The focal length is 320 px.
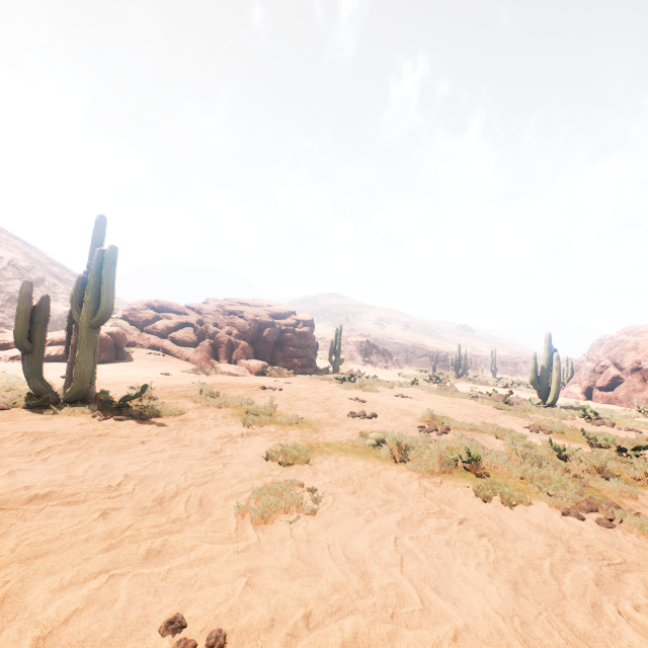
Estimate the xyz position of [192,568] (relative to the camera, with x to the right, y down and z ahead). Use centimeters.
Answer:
(-83, 155, 206)

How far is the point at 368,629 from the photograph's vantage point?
172 centimetres

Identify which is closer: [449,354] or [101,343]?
[101,343]

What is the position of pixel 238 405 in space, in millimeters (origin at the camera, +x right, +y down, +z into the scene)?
(-2034, 1938, 7703)

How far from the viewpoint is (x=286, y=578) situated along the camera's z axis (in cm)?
207

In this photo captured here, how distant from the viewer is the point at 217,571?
2.05 meters

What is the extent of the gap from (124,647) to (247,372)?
14154 millimetres

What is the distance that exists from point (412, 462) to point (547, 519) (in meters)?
1.51

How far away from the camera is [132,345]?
703 inches

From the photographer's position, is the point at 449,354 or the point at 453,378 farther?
the point at 449,354

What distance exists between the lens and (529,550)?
8.65ft

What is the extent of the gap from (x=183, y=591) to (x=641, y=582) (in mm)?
3150

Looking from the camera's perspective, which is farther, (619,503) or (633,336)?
(633,336)

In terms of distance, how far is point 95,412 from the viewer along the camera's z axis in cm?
555

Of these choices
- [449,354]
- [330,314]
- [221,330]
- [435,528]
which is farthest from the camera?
[330,314]

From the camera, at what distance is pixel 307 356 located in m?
20.3

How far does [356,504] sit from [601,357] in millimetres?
23424

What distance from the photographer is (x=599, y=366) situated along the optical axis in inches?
759

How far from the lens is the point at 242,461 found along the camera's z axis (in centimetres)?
407

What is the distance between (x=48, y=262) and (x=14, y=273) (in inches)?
912

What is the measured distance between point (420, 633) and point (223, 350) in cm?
1639

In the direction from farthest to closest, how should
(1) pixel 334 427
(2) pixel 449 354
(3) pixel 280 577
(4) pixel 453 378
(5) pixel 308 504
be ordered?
(2) pixel 449 354, (4) pixel 453 378, (1) pixel 334 427, (5) pixel 308 504, (3) pixel 280 577

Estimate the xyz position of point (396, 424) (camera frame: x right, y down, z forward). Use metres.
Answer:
(1.61, 2.25, 7.23)
